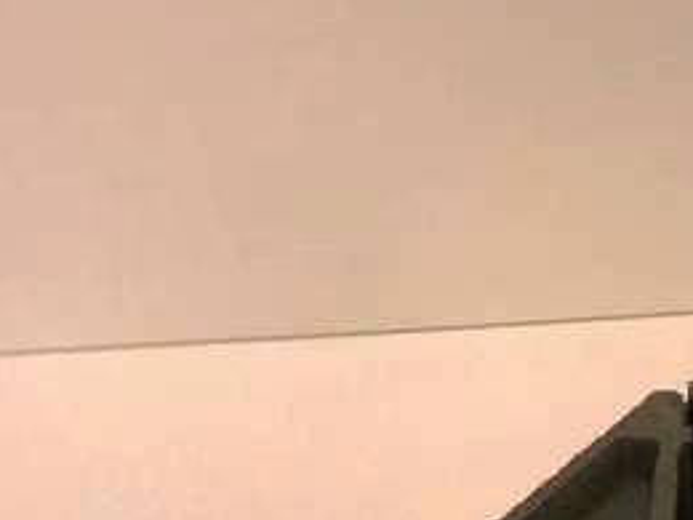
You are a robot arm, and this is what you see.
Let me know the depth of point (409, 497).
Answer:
Point (409, 497) sits about 24.9 inches away.
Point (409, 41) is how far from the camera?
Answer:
Close to 24.5 inches.
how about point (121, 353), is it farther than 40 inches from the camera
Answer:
No.
